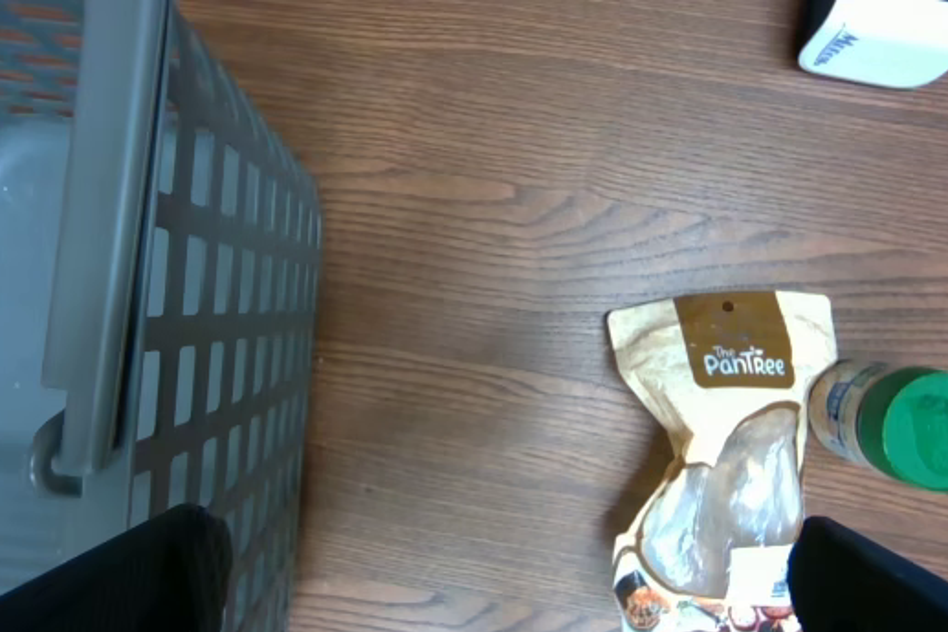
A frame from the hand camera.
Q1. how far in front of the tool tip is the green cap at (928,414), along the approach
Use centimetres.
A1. 19.8cm

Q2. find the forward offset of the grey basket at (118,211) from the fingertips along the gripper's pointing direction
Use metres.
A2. 0.060m

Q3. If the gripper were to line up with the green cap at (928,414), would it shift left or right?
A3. right

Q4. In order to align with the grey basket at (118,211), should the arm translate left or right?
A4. left

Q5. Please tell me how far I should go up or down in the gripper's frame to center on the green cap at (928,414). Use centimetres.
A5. down 11.0cm

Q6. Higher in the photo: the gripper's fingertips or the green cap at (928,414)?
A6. the green cap at (928,414)

